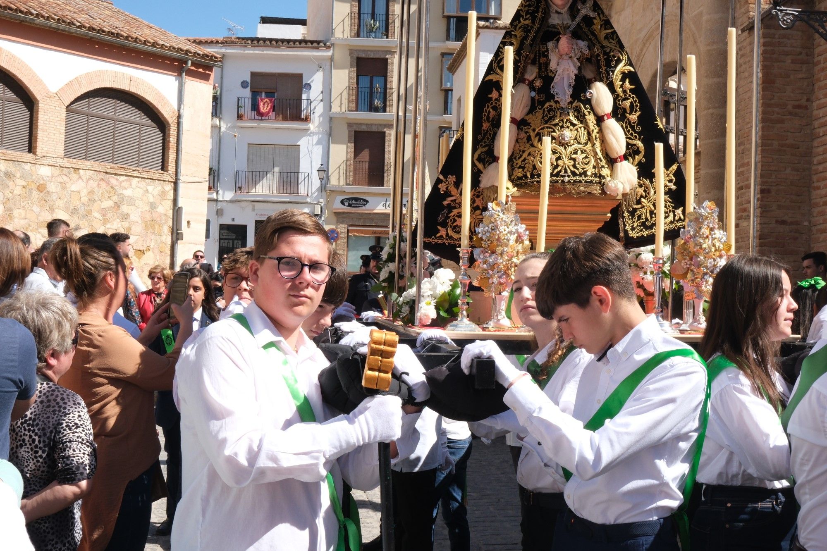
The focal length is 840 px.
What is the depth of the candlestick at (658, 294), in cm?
422.7
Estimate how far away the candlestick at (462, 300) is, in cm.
388.7
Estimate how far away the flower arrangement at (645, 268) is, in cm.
433.2
